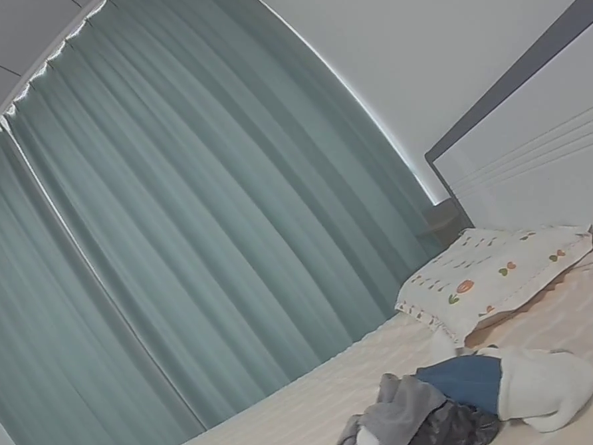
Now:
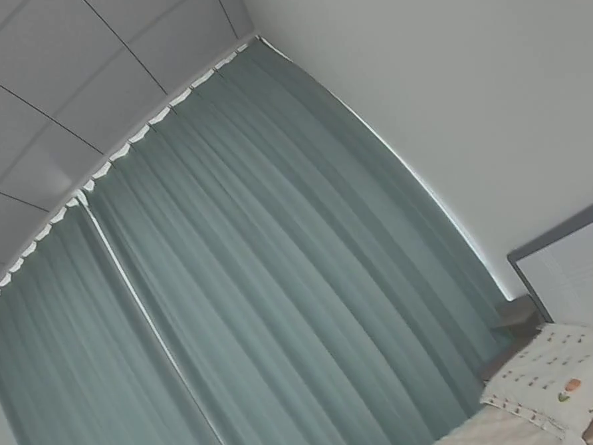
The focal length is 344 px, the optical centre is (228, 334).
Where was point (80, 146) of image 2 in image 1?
out of view
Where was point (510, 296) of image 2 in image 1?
[435, 201]
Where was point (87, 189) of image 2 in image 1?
[9, 114]
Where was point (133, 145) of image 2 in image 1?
[51, 63]
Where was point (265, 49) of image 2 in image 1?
out of view
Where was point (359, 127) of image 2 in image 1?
[280, 26]
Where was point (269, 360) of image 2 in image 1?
[190, 271]
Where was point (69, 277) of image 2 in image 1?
[0, 207]
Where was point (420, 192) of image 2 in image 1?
[343, 92]
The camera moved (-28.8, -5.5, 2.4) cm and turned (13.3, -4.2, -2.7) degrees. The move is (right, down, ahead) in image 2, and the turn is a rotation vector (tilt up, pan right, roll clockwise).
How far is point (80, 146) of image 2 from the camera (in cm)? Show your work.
Same point in image 1: out of view, so can't triangulate
Depth: about 203.0 cm
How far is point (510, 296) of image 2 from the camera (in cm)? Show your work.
Same point in image 1: (435, 201)
Lens distortion: too large to triangulate
Depth: about 141.3 cm
